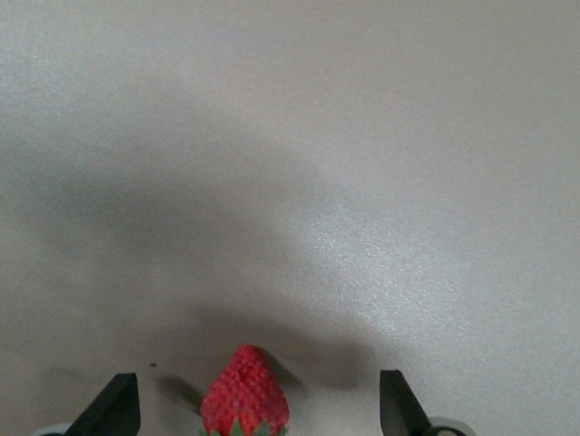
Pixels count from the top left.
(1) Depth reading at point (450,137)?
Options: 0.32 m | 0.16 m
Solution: 0.16 m
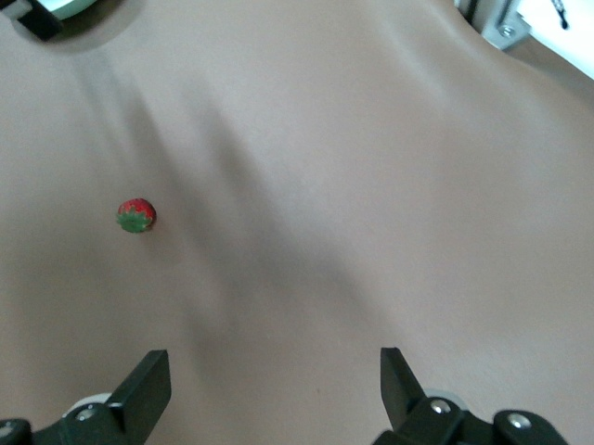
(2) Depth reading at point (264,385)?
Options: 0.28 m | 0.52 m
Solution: 0.28 m
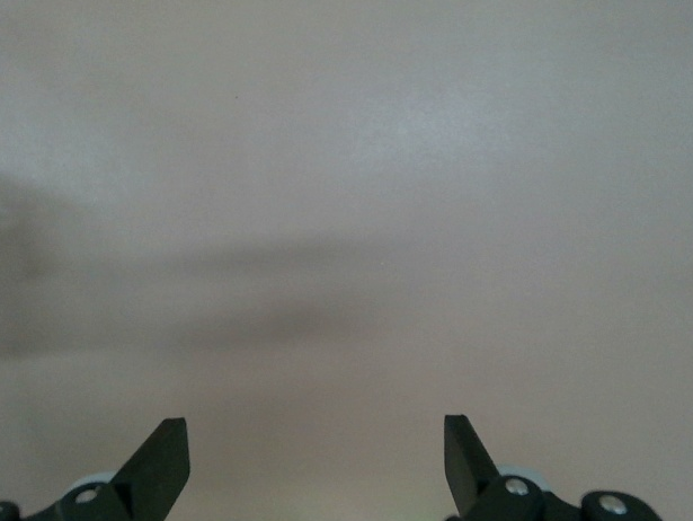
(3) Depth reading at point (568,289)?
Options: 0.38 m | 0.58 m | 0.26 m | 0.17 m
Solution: 0.58 m
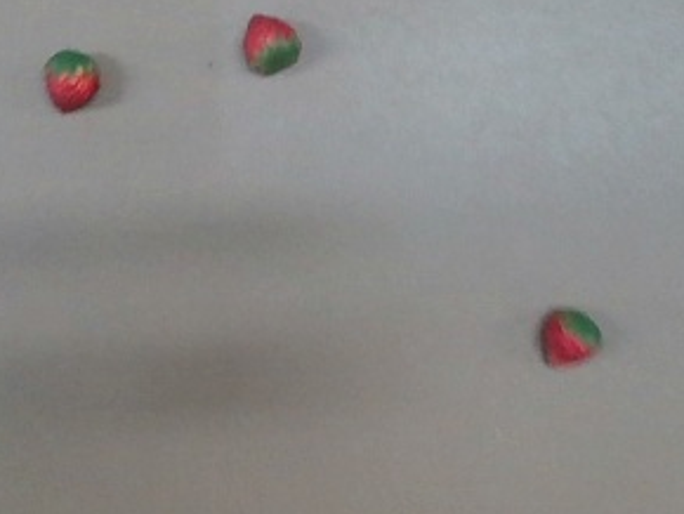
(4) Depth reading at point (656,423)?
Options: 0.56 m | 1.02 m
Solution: 0.56 m
